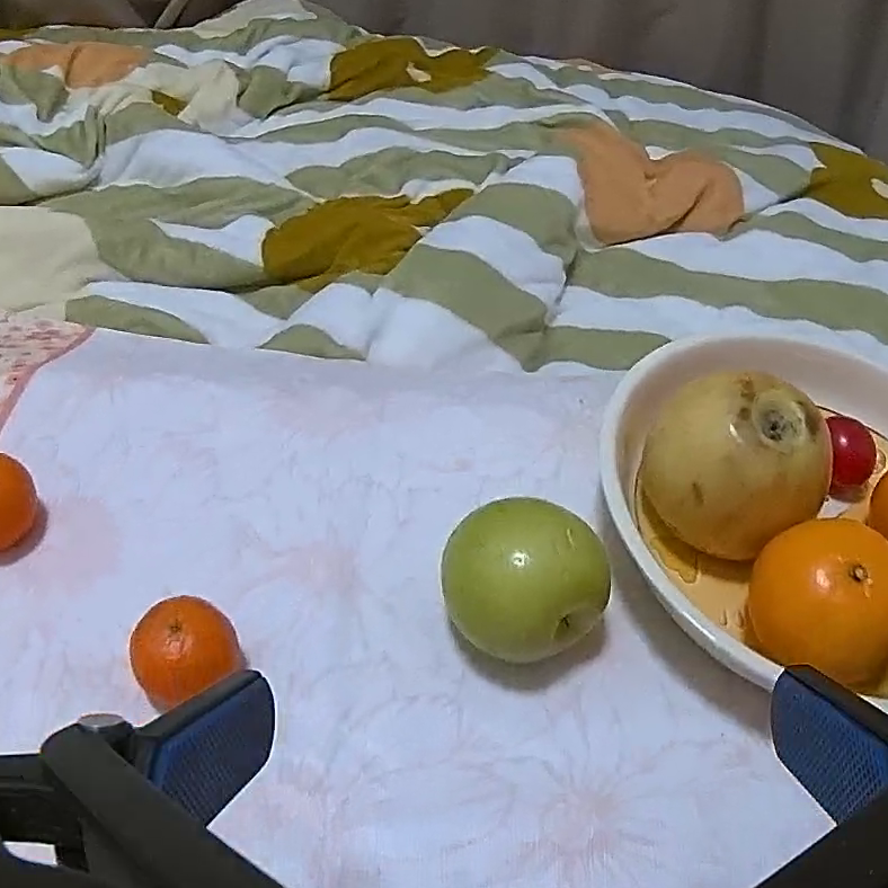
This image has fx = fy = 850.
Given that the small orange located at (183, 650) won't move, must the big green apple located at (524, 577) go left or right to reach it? left
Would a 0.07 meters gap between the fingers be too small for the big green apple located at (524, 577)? nope
